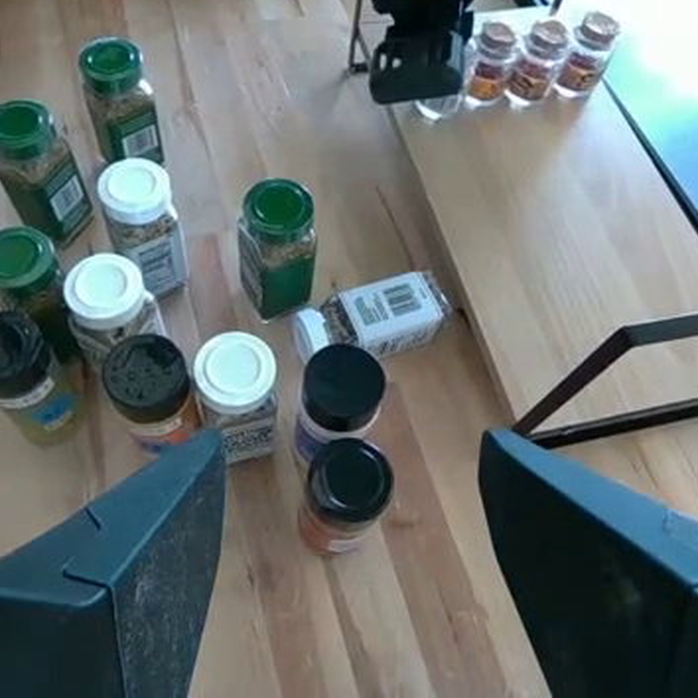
- How far away does the green jar seen at column 115, row 85 sit from the point where this was shot?
- 45.6 cm
- Sideways and up-down adjustment to point the claw at the green-lidded jar seen at column 36, row 166?
- left by 18.8 cm, up by 1.6 cm
- How far in front of the tool tip does the green-lidded jar seen at column 36, row 166 sit along the tool axis, ignoring sideways offset?
- 35.4 cm
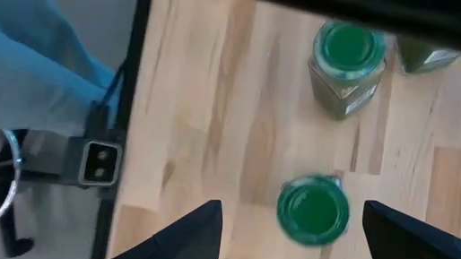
- How far away does the toppled green-capped jar seen at column 424, row 57 sit from the point where this was shot?
- 23.2 cm
- Sideways and up-down adjustment to point the claw at the toppled green-capped jar seen at column 424, row 57?
- right by 11.7 cm, up by 5.3 cm
- How far in front of the tool tip does the green-lidded spice jar seen at column 312, row 201 sit along the tool axis, ignoring sideways offset?
- 6.2 cm
